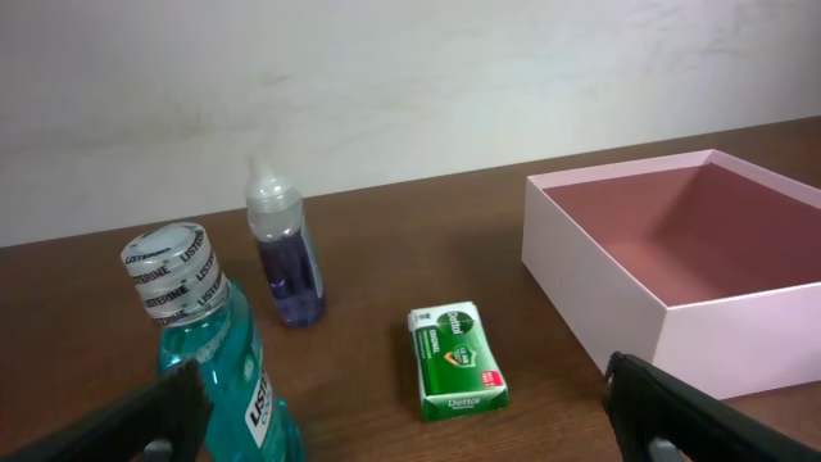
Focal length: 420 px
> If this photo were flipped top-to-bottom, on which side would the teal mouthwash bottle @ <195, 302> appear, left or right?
left
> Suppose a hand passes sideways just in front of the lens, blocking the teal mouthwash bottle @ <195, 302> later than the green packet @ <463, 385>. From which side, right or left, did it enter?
right
